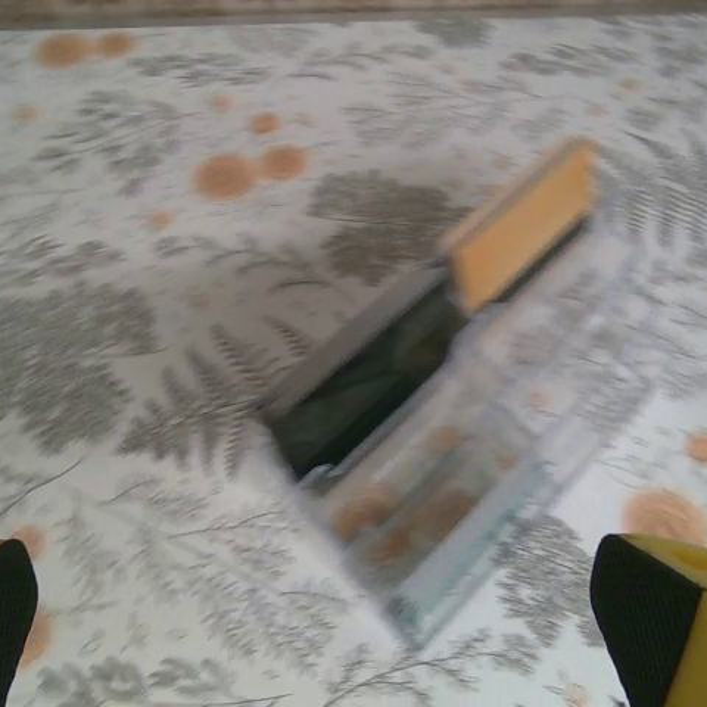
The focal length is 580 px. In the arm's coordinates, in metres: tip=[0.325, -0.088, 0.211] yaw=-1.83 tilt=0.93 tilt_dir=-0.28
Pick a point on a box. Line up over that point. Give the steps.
Box: at (486, 427)
Spot straight below the gripper: (299, 619)
Offset right in the picture: about 0.102 m
Offset up in the picture: about 0.092 m
Picture right, in the arm's axes = (cos(yaw), sin(yaw)) = (cos(-1.83), sin(-1.83)) = (-0.256, -0.967)
Picture up, in the arm's axes = (-sin(yaw), cos(yaw)) = (0.967, -0.256)
Move = offset right * picture right + offset up * picture up = 0.102 * (-0.256, -0.967) + 0.092 * (0.967, -0.256) = (0.063, -0.122) m
Target = tip + move = (0.325, -0.088) + (0.063, -0.122) = (0.388, -0.210) m
Length of the move = sqrt(0.063^2 + (-0.122)^2) = 0.137 m
Already lined up (within 0.02 m)? 0.137 >= 0.02, so no
